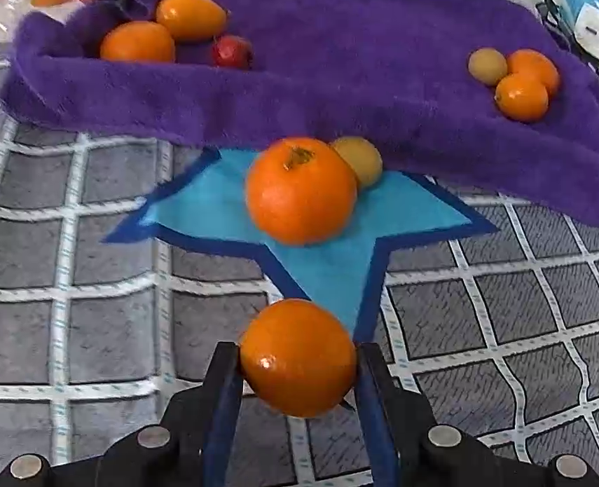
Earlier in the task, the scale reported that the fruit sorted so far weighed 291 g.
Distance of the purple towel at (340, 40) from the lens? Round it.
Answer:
10 in
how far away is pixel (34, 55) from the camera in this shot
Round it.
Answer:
6 in
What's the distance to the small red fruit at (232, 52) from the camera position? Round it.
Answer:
8 in
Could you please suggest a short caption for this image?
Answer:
Gripper picking up orange fruit
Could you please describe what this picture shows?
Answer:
A black two-fingered gripper holds a round orange fruit above a grey patterned cloth with a blue star, with more fruit on and beside a purple towel.
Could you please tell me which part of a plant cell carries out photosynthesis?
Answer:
The chloroplast
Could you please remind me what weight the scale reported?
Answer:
291 g
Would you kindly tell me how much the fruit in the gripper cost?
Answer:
I'm afraid the photo can't show what it cost.
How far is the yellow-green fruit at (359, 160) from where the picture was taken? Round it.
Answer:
7 in
